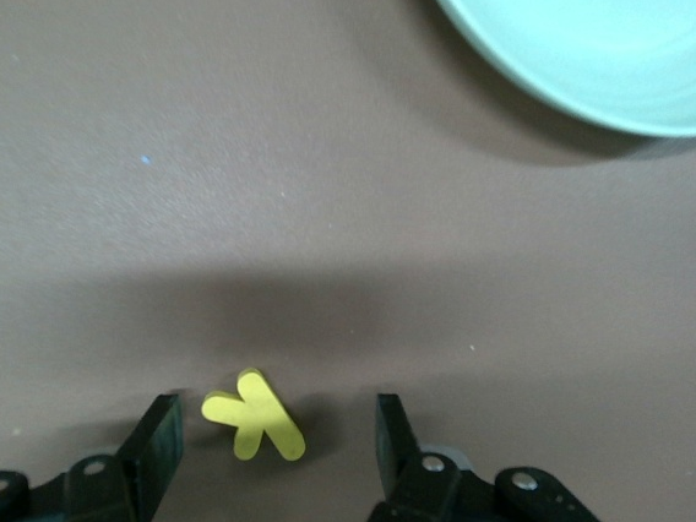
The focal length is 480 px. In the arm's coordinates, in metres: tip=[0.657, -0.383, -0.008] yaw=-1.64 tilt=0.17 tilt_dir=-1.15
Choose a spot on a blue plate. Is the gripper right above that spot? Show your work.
Blue plate: pixel (586, 18)
Where the gripper would land: (277, 415)
Offset right in the image ≈ 0.121 m
Offset up in the image ≈ 0.144 m
Image right, in the arm's axes = (cos(yaw), sin(yaw)) = (cos(-1.64), sin(-1.64)) = (-0.069, -0.998)
Image up, in the arm's axes = (-sin(yaw), cos(yaw)) = (0.998, -0.069)
Move = offset right × image right + offset up × image up = 0.121 × (-0.069, -0.998) + 0.144 × (0.998, -0.069) = (0.135, -0.131) m
New position = tip + move = (0.657, -0.383) + (0.135, -0.131) = (0.792, -0.514) m
Length of the move = √(0.135² + (-0.131)²) = 0.188 m
Lined up (within 0.02 m)? 0.188 ≥ 0.02, so no
